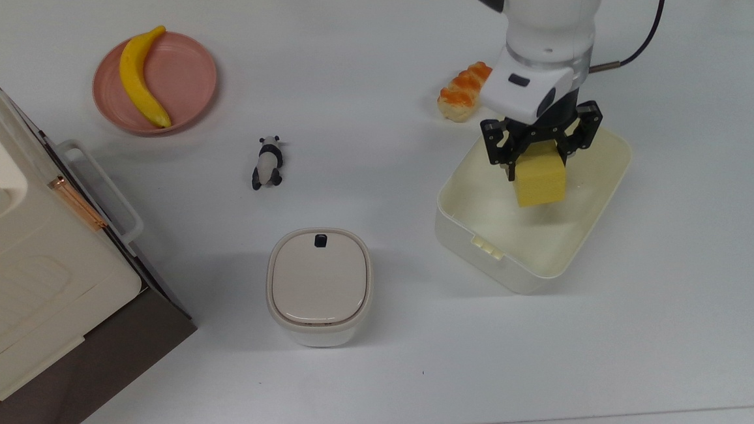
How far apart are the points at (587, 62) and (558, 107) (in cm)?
5.9
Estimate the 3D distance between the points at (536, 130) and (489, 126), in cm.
5.5
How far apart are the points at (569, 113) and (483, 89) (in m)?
0.119
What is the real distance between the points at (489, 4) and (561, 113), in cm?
14.5
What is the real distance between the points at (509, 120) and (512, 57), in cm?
11.4
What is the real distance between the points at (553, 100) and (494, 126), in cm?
11.1
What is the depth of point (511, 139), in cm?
73.3
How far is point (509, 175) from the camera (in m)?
0.768
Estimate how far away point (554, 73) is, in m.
0.580
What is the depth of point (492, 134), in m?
0.696
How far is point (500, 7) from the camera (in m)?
0.588
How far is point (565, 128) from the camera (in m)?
0.701
